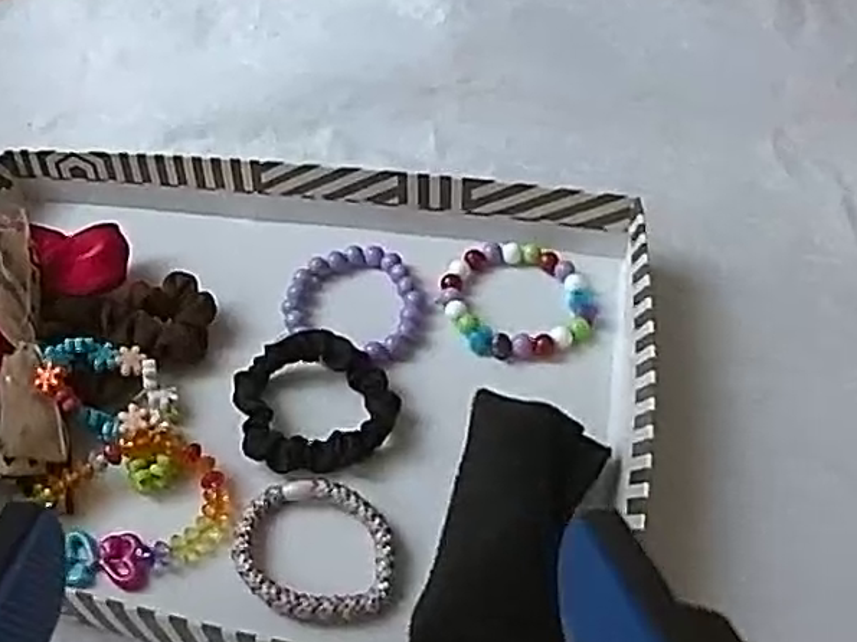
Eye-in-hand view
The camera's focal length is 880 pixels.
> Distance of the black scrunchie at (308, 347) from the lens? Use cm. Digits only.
35.8
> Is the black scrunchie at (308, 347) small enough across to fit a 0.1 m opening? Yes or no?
yes
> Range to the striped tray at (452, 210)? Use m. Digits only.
0.404
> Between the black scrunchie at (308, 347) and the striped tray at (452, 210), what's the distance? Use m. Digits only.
0.101
